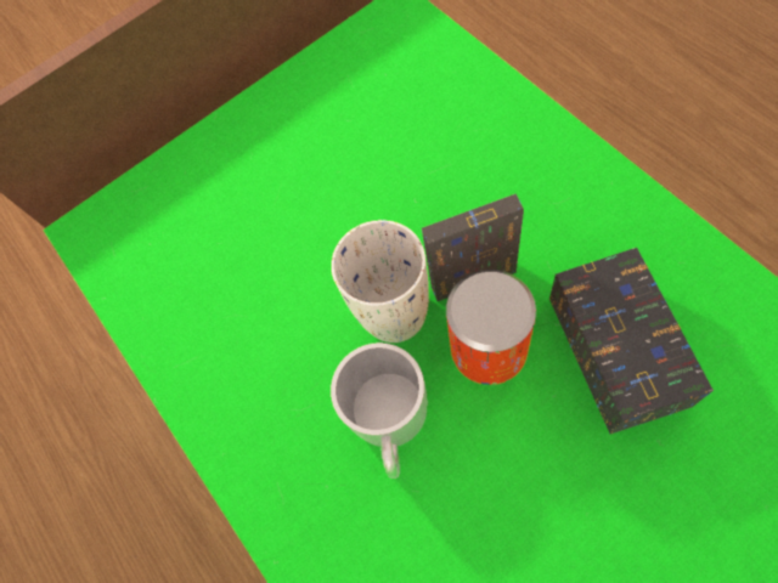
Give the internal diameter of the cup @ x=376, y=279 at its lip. 7.8 cm
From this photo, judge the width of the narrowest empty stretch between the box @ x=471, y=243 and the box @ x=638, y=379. 4.3 cm
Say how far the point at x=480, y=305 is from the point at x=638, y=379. 14.9 cm
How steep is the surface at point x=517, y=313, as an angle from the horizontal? 0°
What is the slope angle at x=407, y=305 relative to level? 89°
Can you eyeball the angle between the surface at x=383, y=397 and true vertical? 90°
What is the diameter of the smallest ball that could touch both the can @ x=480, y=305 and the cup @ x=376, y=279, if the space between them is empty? 2.6 cm
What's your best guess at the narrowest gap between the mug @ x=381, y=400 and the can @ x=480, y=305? 3.7 cm
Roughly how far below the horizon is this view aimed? 65°
